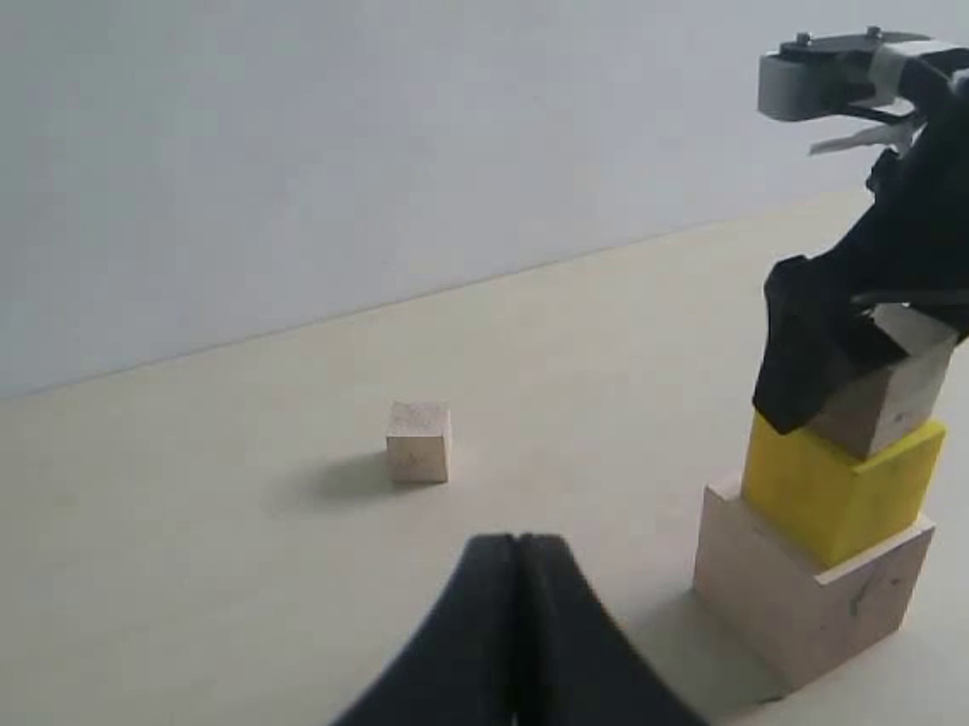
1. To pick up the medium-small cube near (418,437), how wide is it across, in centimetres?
Maybe 4.1 cm.
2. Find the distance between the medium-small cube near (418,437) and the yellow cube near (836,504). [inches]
I get 10.6 in.
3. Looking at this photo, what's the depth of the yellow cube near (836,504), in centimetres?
Looks like 37.8 cm.
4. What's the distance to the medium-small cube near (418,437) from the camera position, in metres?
0.550 m or so.
